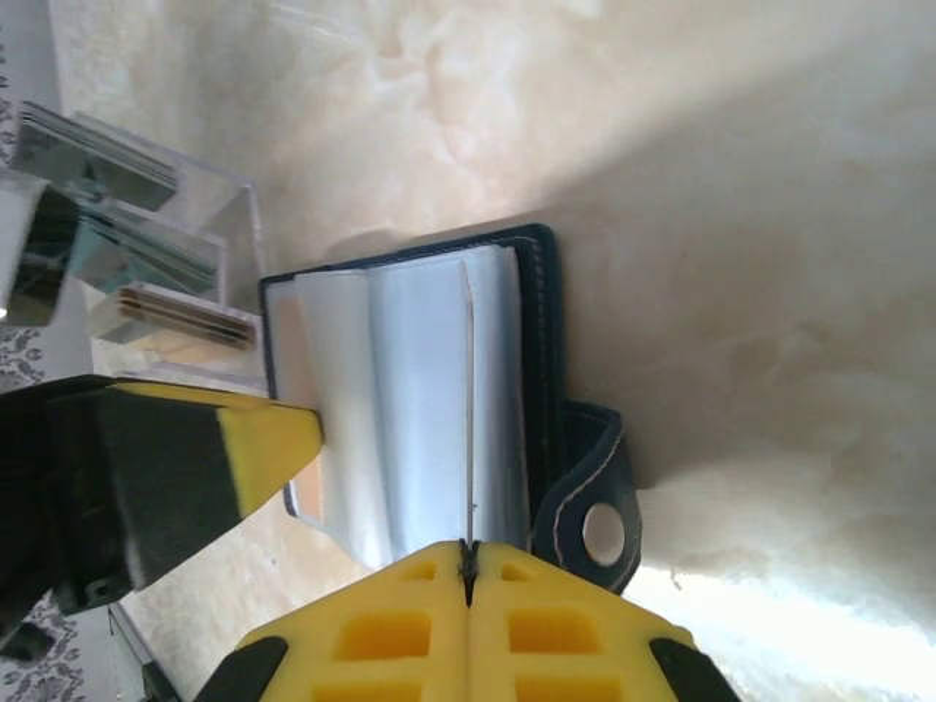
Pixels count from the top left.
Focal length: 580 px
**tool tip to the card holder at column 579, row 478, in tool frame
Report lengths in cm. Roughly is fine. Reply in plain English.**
I can touch the card holder with my fingertips by moving 2 cm to the right, 1 cm up and 1 cm forward.

